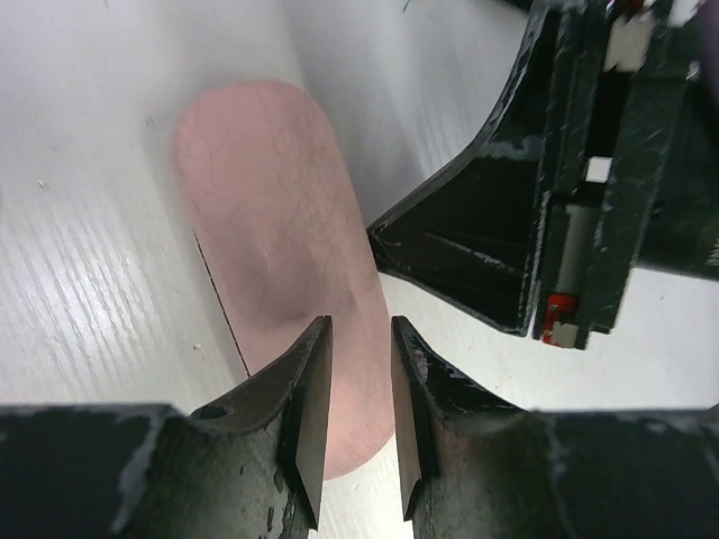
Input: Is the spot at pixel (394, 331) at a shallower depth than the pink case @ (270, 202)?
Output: yep
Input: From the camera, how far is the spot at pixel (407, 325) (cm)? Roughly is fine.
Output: 13 cm
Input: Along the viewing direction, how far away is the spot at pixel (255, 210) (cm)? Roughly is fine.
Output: 15 cm
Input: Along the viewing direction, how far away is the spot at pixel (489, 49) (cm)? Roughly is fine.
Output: 21 cm
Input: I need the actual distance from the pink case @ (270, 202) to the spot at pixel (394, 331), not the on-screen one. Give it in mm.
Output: 65 mm
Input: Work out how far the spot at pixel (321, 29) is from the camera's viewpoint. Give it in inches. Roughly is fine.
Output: 7 in
